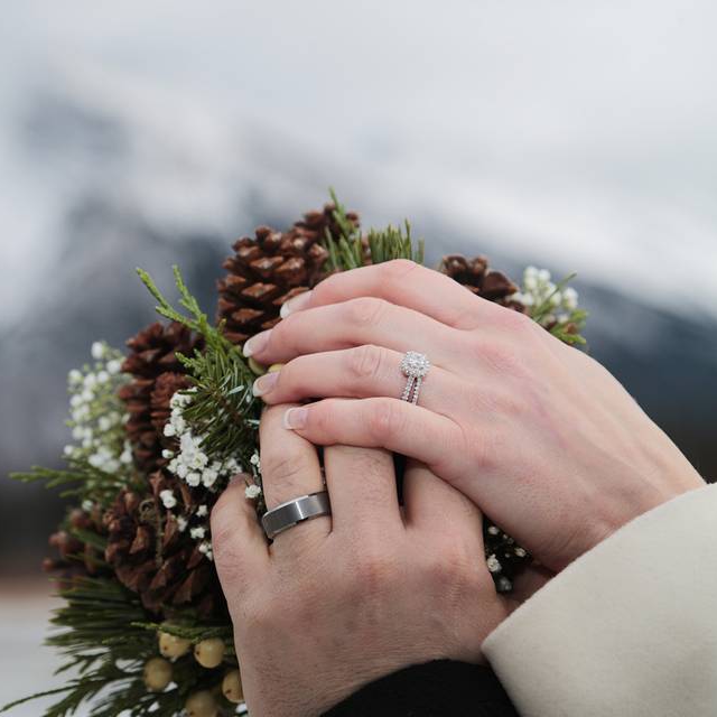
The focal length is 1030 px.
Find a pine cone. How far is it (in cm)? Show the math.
Pixel: (146, 387)
Edge pixels: (138, 467), (164, 325)
Span in pixels = sqrt((164 - 138)**2 + (467 - 325)**2) = 144 px
True span ~ 4.6 cm
Depth = focal length * true span / span in pixels = 1030 * 4.6 / 144 = 32.9 cm
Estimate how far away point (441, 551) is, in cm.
25.0
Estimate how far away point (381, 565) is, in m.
0.247
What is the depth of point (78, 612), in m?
0.335
